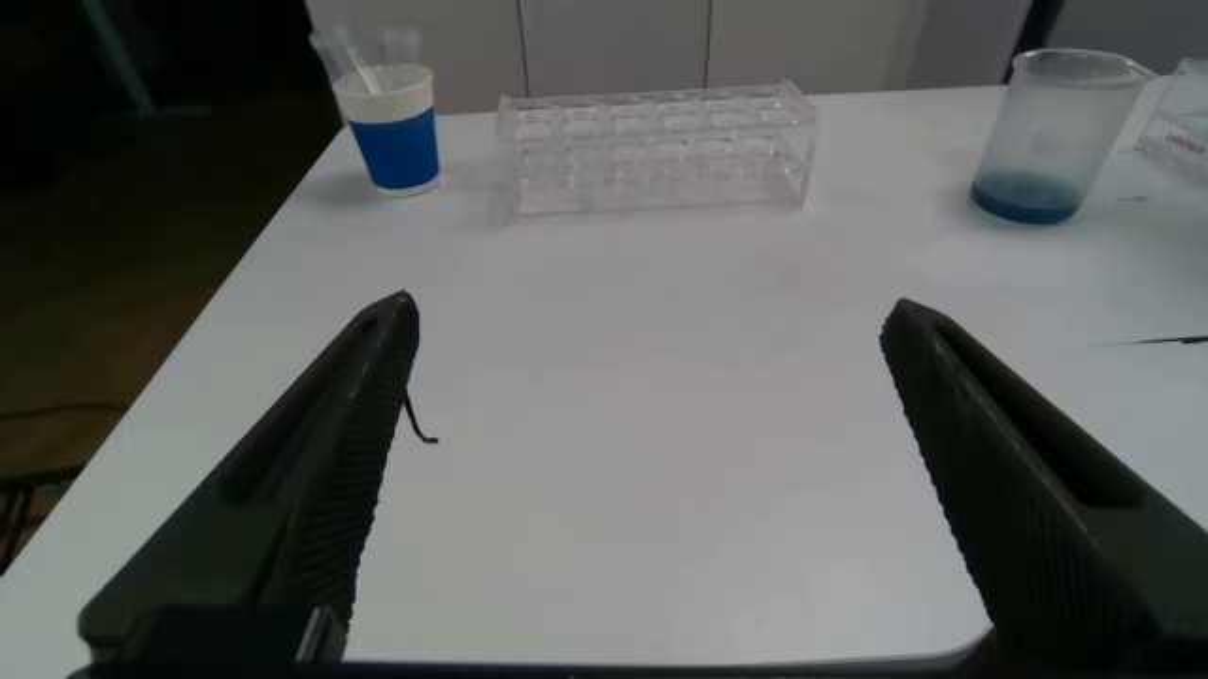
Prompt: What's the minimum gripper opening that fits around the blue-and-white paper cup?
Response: The blue-and-white paper cup is roughly 6.2 centimetres across.

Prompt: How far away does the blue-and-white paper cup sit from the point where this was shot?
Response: The z-distance from the camera to the blue-and-white paper cup is 47.4 centimetres.

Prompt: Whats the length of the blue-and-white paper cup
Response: End to end, the blue-and-white paper cup spans about 10.4 centimetres.

